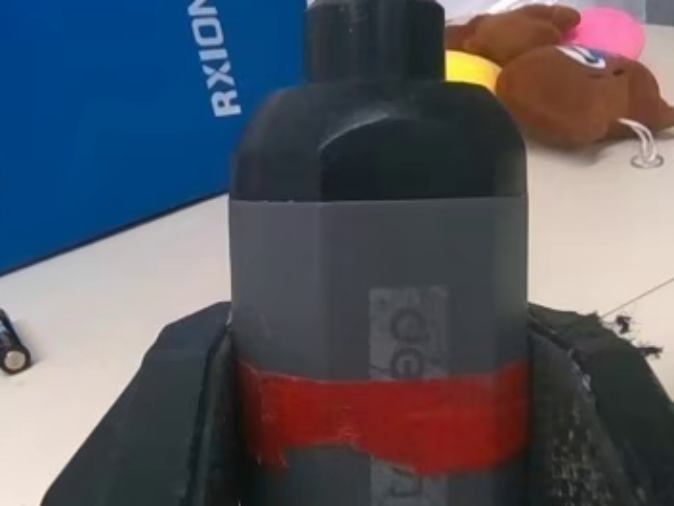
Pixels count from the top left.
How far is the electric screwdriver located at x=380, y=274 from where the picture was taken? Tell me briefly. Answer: Somewhere near 0.076 m.
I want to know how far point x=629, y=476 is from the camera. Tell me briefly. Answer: Its depth is about 0.064 m.
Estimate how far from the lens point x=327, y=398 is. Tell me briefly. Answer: Looks like 0.078 m.
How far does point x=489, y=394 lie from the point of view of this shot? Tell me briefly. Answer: 0.079 m from the camera.
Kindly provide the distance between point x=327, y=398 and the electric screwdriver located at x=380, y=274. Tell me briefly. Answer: My estimate is 0.014 m.
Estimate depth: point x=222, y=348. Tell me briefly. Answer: Depth: 0.085 m.
